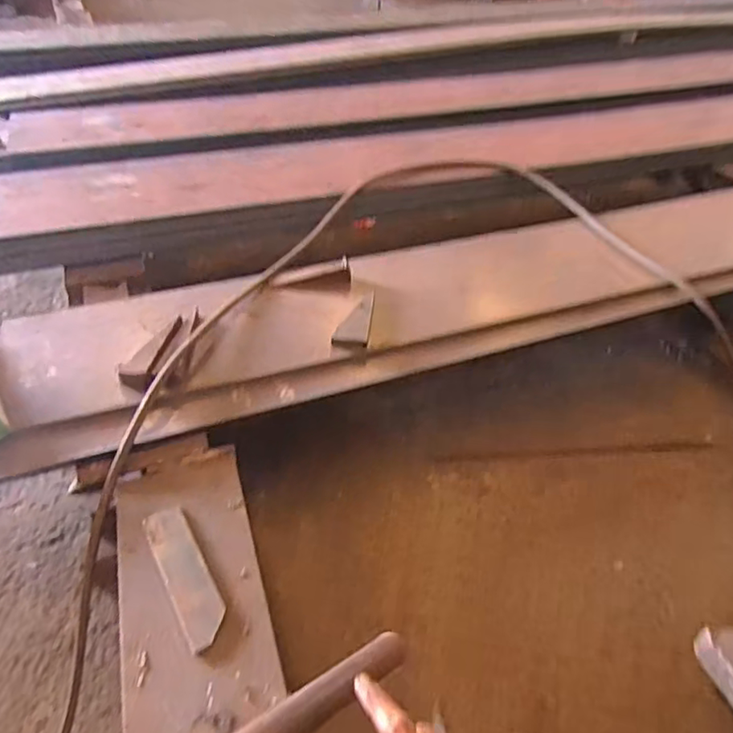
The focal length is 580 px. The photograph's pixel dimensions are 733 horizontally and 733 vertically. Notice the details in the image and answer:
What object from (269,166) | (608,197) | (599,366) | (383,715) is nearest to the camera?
(383,715)

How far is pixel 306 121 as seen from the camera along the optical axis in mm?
2320

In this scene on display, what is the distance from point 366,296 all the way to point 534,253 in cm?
50.3

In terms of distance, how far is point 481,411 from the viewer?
5.621ft

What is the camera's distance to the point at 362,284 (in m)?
1.37

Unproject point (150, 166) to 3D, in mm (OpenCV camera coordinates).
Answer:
(-689, -638, 1865)

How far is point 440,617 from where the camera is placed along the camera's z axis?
4.060 feet

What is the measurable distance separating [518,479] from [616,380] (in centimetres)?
53.2

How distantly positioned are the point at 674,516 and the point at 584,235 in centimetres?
75.9

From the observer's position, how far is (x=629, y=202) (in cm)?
254.4

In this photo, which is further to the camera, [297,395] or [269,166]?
[269,166]

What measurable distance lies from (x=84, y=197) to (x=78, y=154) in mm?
401

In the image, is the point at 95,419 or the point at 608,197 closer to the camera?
the point at 95,419

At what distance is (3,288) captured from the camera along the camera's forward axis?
2153 mm

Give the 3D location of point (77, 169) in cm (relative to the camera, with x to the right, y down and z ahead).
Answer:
(-92.3, -62.8, 186.7)

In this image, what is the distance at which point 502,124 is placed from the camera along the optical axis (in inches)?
98.61

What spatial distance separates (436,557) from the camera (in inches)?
53.06

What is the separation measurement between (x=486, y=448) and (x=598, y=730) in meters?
0.71

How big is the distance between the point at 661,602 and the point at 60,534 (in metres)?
1.33

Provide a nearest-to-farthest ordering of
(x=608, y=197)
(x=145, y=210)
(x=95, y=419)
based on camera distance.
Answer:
(x=95, y=419) → (x=145, y=210) → (x=608, y=197)

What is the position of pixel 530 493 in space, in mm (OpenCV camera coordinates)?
(415, 321, 1482)

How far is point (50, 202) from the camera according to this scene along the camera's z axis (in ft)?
5.28
